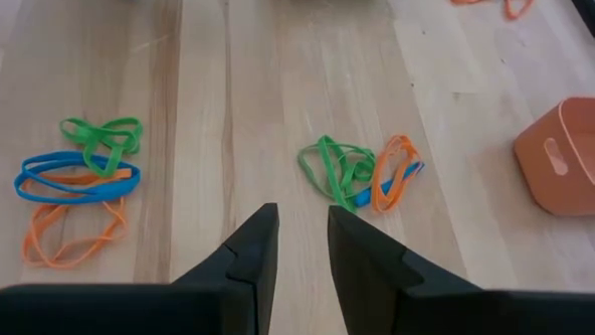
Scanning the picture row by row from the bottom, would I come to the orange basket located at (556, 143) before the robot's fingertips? No.
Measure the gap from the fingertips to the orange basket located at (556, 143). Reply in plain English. Measured from the fingertips, the orange basket is 288 mm away.
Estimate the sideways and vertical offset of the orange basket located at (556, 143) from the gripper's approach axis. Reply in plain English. The sideways and vertical offset from the gripper's axis to the orange basket located at (556, 143) is 232 mm right and 28 mm down.
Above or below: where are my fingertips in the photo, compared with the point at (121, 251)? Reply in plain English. The fingertips appear above the point at (121, 251) in the photo.
